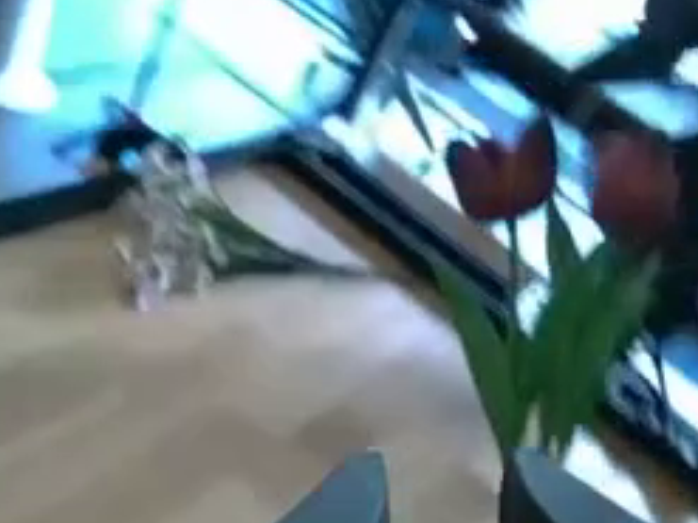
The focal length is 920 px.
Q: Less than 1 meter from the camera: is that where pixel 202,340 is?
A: Yes.
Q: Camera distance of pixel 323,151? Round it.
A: 0.96 meters.
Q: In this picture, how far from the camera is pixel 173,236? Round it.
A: 0.71 meters.
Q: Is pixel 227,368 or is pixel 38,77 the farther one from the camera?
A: Pixel 38,77.
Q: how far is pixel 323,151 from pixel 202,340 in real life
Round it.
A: 0.36 meters.
